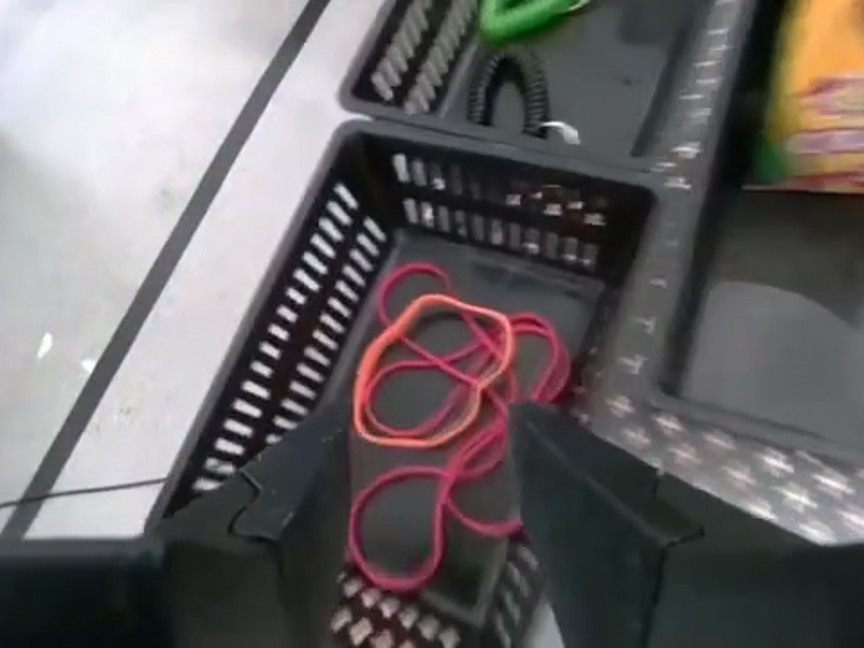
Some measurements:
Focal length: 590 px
What left-right and up-down translation of the end effector aligns it with the yellow Crayola box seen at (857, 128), leaving depth alone? Write numbers in words.

thirteen centimetres to the right; five centimetres up

How far forward of the tool tip is the yellow Crayola box, along the tool axis? Write numbers in words.

eight centimetres

